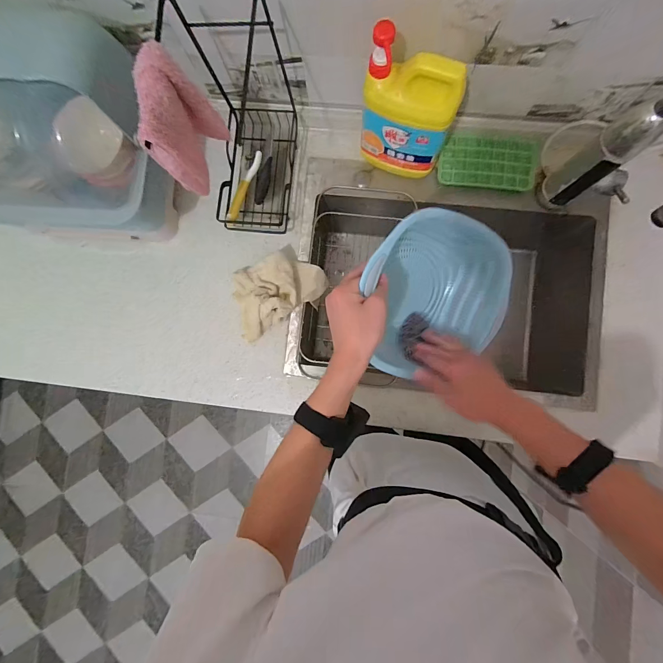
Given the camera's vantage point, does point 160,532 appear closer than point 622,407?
No

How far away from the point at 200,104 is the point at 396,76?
28.5 centimetres

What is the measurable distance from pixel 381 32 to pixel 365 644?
627 mm

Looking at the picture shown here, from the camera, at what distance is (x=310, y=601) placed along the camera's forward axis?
0.255 m

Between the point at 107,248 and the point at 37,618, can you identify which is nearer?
the point at 107,248

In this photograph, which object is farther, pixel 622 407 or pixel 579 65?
pixel 622 407

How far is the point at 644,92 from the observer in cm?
52.4

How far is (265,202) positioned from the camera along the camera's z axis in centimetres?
64.8

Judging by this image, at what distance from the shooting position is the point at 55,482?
4.813 feet

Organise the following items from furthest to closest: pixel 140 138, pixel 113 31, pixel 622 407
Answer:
1. pixel 622 407
2. pixel 113 31
3. pixel 140 138

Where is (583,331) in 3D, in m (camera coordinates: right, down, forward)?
(0.481, 0.001, 0.626)

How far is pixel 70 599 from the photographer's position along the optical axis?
1472 mm

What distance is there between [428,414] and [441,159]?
50.0 cm

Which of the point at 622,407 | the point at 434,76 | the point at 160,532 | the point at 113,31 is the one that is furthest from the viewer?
the point at 160,532

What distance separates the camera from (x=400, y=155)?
0.594 meters

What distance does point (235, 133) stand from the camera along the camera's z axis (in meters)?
0.649

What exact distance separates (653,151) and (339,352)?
2.457 ft

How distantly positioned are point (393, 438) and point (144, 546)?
142.2cm

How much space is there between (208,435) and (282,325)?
104.1 cm

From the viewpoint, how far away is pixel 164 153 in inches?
16.74

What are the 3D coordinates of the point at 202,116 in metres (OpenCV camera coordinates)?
(-0.188, -0.314, 0.479)

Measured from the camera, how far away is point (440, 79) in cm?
45.4

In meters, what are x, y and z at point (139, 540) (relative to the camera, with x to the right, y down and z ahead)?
(-0.836, 0.911, 1.431)
